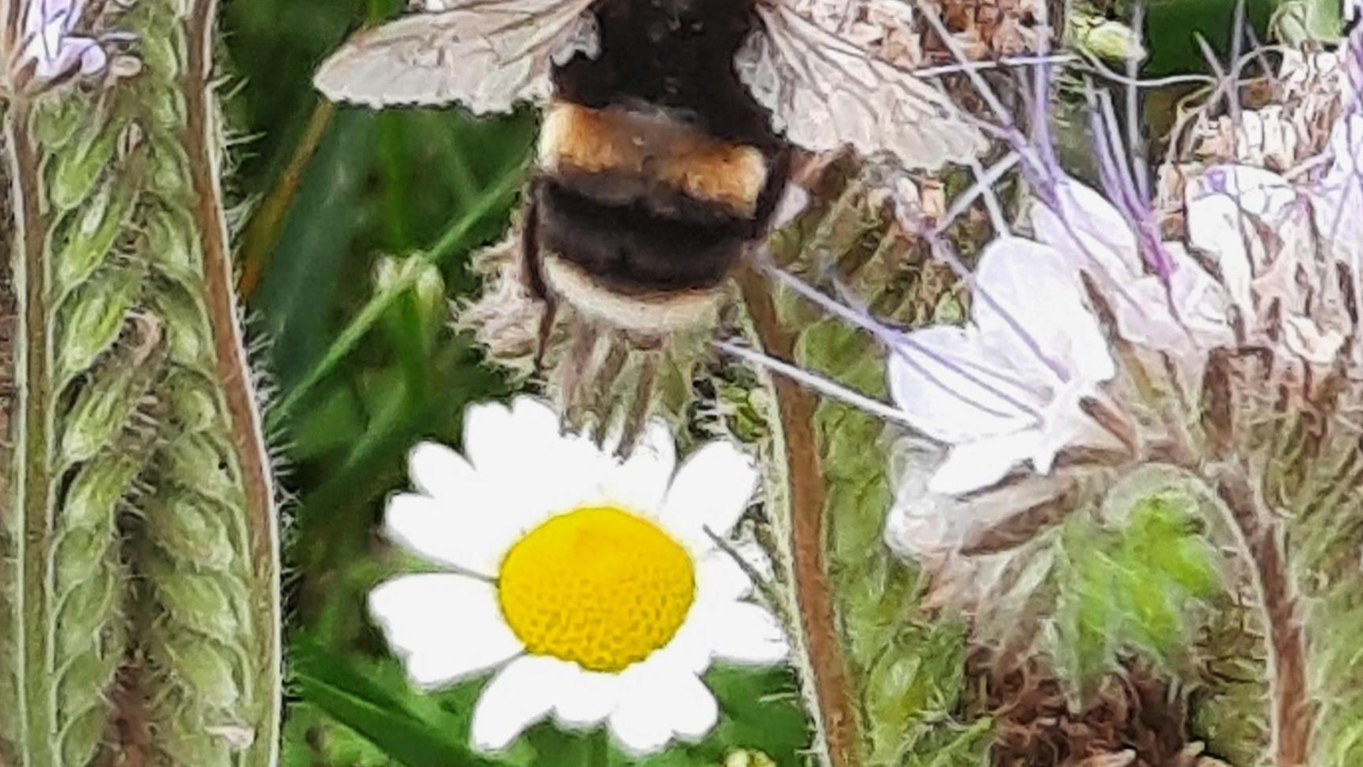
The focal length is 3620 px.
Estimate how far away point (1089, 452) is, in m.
0.128
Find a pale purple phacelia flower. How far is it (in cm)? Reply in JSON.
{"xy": [1006, 370], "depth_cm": 13.5}
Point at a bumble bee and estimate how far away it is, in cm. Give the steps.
Position in the image: (657, 112)
Endpoints: (316, 81), (980, 136)
Size in the image = √((980 - 316)² + (136 - 81)²) = 666 px
Physical size ≈ 2.7 cm
Depth = focal length · physical size / size in the image = 3620 · 2.7 / 666 = 14.7 cm
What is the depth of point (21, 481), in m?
0.150
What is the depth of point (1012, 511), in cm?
13.1
